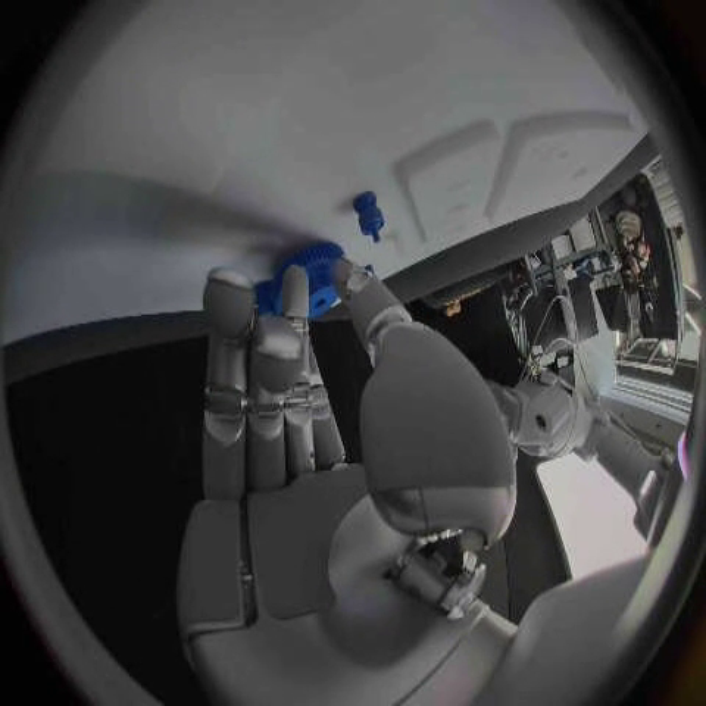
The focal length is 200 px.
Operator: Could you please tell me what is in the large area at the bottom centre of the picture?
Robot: It is the palm of a grey robotic hand.
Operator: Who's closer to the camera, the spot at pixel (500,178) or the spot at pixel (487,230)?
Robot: spot at pixel (500,178)
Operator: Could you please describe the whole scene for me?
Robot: A grey robotic hand is reaching toward a pale work surface, with its fingertips around a blue toothed part. Another small blue part lies on the surface nearby. The right side of the background shows a cluttered area with cables and equipment.
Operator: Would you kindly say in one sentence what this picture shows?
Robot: It shows a wrist-camera view of a grey robotic hand holding or touching a blue toothed part at the edge of a light-coloured surface.
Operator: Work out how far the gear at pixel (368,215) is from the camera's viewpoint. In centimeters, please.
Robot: 9.3
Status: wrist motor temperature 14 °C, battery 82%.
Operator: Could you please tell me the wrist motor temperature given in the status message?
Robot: 14 °C
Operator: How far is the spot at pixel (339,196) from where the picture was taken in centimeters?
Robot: 8.9
